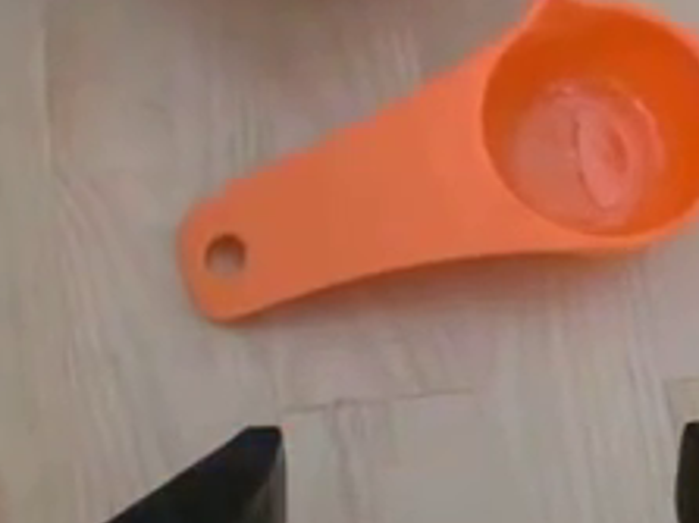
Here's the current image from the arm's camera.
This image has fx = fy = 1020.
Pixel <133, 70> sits 25.3 centimeters from the camera.
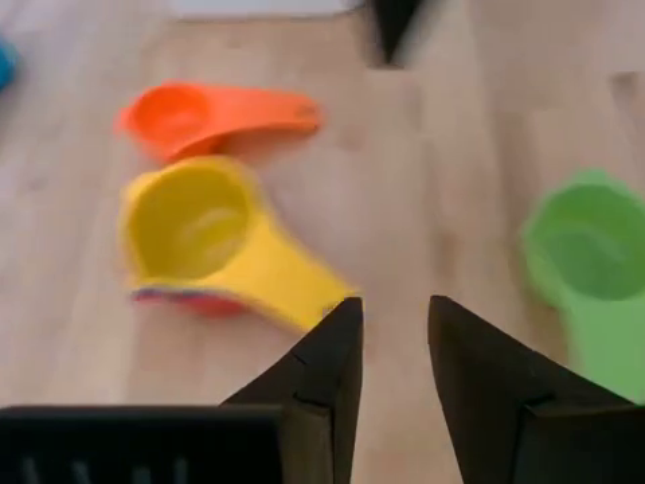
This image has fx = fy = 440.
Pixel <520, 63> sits 31.7 centimeters from the camera.
